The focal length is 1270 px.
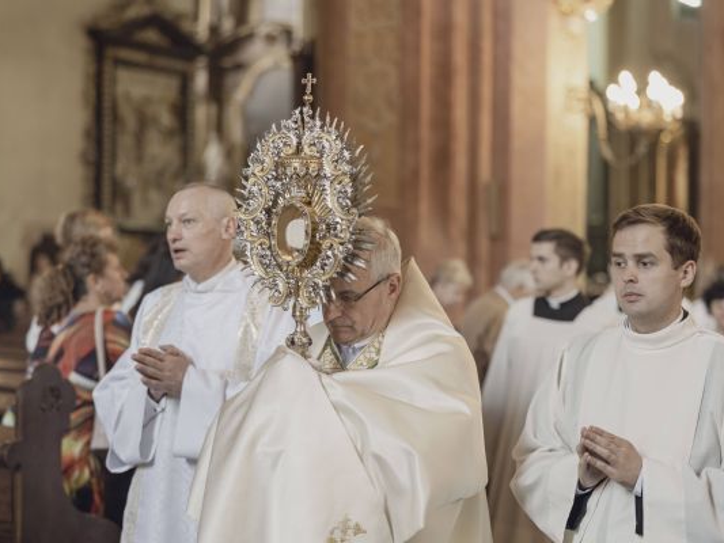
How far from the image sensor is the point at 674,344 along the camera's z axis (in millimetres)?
3834

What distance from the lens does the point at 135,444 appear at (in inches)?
188

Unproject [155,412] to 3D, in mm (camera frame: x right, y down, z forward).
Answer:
(-788, 537, 4839)

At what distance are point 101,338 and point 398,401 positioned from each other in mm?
2559

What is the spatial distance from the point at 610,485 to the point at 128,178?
46.0 feet

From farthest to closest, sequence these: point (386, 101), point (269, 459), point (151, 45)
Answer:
point (151, 45)
point (386, 101)
point (269, 459)

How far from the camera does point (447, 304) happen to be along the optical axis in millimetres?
9193

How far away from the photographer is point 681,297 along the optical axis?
382 cm

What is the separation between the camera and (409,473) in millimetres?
3478

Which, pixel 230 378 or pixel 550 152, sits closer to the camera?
pixel 230 378

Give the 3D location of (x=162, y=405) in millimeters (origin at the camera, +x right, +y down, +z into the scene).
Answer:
(-754, 505, 4784)

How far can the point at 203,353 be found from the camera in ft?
15.9

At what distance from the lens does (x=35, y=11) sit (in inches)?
649

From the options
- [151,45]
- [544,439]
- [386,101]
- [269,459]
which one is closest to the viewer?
[269,459]

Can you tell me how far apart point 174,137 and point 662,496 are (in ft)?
49.1

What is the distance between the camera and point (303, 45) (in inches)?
674

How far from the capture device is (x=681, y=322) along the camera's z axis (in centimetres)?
386

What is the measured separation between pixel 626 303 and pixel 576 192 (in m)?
9.45

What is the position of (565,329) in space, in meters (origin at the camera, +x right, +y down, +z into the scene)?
(1.05, 0.30, 6.52)

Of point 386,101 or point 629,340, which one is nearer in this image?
point 629,340

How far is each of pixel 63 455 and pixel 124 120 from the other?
1184 centimetres

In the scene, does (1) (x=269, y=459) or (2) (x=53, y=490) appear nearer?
(1) (x=269, y=459)

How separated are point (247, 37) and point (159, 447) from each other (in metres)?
14.0
